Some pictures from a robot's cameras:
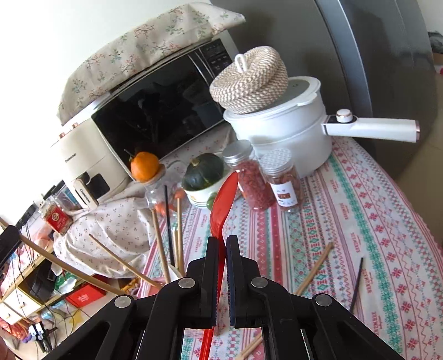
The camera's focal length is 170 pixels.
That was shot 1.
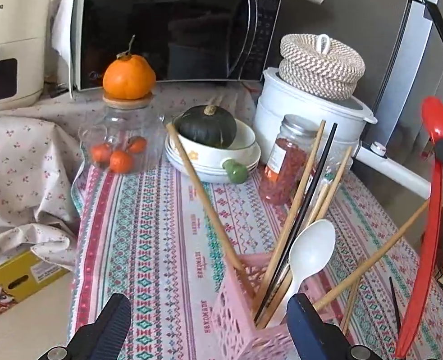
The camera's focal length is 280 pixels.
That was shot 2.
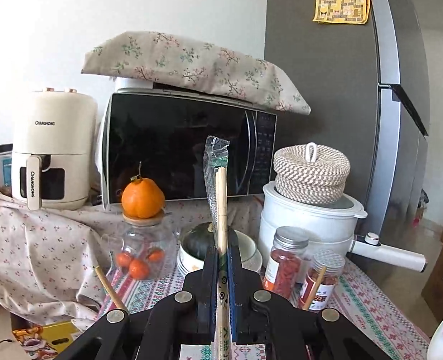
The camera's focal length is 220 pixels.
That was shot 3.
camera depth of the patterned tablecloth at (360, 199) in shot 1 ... 13 in
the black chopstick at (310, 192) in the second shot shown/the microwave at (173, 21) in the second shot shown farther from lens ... the microwave
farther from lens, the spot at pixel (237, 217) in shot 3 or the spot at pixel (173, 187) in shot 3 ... the spot at pixel (237, 217) in shot 3
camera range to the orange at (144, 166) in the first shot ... 19 in
